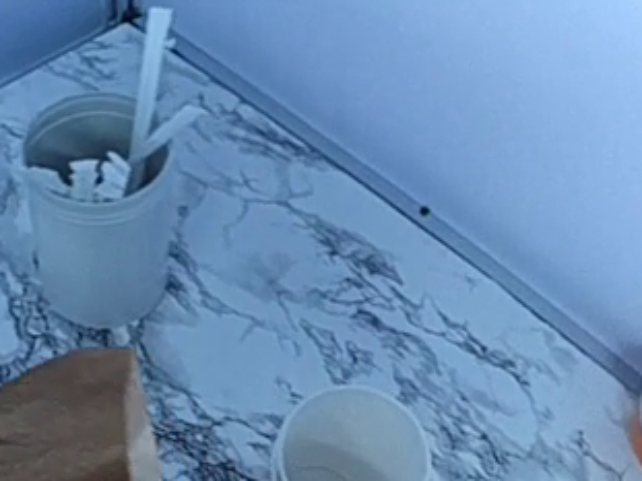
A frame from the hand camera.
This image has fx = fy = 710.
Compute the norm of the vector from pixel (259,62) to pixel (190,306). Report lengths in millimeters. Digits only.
303
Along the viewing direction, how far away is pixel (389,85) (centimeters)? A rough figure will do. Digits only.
65
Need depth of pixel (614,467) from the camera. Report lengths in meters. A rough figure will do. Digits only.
0.55
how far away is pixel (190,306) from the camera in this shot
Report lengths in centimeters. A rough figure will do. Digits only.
57
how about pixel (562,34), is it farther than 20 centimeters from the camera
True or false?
true
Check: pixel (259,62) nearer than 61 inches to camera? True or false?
true
